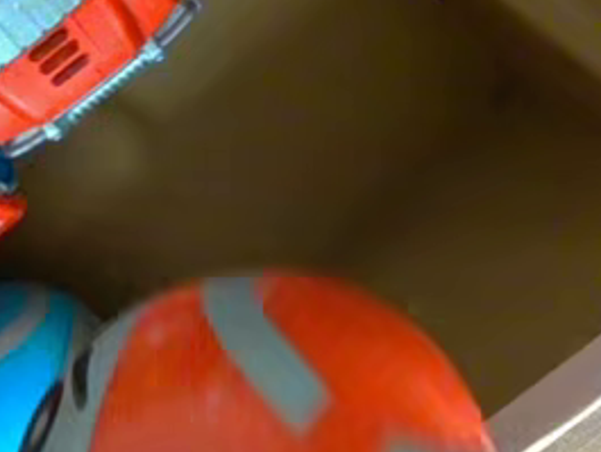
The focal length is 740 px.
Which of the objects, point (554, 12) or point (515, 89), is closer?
point (554, 12)

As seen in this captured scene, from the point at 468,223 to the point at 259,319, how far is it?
102mm

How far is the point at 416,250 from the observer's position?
18.3 centimetres

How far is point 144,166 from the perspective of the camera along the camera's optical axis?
0.635 feet

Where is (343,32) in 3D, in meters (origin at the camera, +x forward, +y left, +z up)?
(0.191, -0.011, 0.049)

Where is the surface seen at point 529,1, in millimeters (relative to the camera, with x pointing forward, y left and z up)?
(146, -44, 43)

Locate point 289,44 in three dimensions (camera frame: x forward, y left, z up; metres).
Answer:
(0.189, 0.003, 0.046)

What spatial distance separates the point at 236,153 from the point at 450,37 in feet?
0.208

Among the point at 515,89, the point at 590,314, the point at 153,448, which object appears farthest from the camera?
the point at 515,89

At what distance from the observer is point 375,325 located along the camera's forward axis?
0.288ft

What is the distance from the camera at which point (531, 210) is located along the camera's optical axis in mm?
162

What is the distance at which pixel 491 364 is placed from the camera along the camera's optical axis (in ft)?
0.454

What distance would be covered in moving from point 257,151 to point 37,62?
0.074 metres

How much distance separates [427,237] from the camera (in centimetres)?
18.4

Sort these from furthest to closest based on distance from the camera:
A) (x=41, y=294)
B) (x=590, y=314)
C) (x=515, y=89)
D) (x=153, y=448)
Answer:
1. (x=515, y=89)
2. (x=41, y=294)
3. (x=590, y=314)
4. (x=153, y=448)

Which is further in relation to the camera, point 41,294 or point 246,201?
point 246,201

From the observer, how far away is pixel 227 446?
0.076 m

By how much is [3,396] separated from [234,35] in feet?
0.333

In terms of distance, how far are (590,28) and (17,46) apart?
0.313ft

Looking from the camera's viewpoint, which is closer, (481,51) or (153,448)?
(153,448)

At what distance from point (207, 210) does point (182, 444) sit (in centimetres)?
12.9

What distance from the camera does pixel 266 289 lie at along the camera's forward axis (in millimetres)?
88

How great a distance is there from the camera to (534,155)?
0.578 feet
